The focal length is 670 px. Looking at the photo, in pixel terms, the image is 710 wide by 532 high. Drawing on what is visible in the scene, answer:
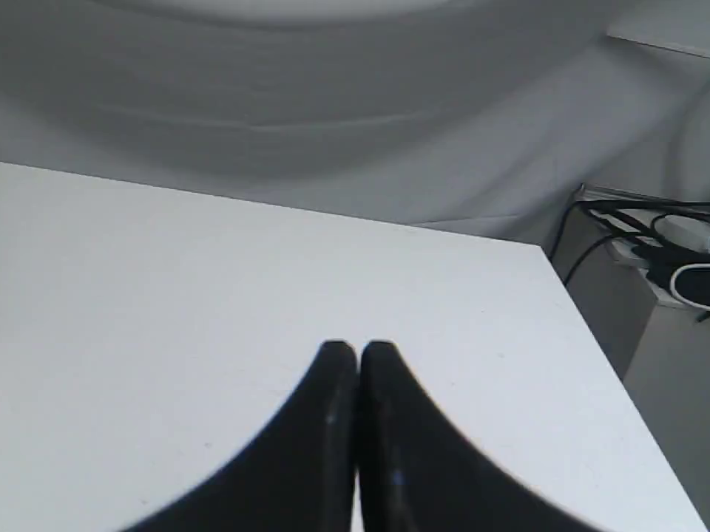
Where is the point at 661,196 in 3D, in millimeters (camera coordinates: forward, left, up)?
(1370, -624, 143)

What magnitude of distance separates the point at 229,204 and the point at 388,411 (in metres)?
0.603

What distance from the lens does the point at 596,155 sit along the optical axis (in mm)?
1268

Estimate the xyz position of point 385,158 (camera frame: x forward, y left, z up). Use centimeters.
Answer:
(114.4, -5.3, 18.4)

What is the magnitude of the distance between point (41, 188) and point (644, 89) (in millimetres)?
1005

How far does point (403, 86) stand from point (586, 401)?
67.3 centimetres

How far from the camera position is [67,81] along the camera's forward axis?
3.018 feet

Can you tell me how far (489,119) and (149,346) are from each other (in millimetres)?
849

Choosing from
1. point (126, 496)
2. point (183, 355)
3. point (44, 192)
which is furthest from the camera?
point (44, 192)

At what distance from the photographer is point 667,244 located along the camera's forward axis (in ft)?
4.063

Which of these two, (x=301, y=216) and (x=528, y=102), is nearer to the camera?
(x=301, y=216)

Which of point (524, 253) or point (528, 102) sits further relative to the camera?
point (528, 102)

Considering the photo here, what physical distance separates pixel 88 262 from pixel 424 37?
0.649 m

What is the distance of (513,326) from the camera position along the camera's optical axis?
22.55 inches

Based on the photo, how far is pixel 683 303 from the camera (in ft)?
3.596

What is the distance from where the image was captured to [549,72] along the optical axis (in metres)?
1.126

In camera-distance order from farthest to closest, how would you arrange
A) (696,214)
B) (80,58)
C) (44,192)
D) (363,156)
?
(696,214) > (363,156) > (80,58) > (44,192)

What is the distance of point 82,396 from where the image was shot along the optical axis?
410 mm

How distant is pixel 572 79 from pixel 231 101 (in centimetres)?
58.9

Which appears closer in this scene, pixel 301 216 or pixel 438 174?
pixel 301 216

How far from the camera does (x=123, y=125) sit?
98.1cm

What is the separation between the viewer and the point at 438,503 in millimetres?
68

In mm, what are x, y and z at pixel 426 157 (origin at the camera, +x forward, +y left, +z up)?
(1173, -126, 190)
